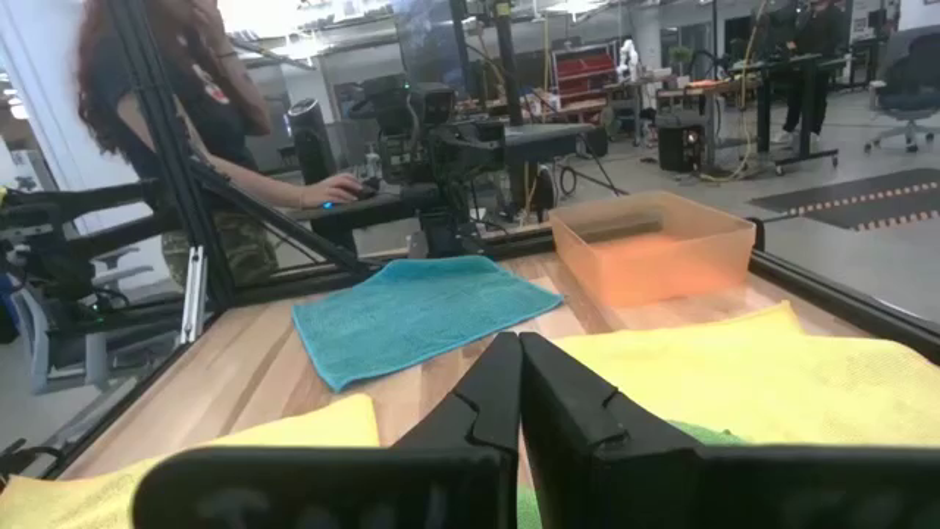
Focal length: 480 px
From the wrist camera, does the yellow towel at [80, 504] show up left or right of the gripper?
Left
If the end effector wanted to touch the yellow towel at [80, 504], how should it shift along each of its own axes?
Left: 317 mm / down: 247 mm / forward: 184 mm
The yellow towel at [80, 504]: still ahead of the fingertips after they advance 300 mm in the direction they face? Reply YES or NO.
NO
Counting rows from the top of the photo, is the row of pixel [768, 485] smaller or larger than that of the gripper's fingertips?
Larger
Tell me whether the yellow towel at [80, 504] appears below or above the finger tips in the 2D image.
Below
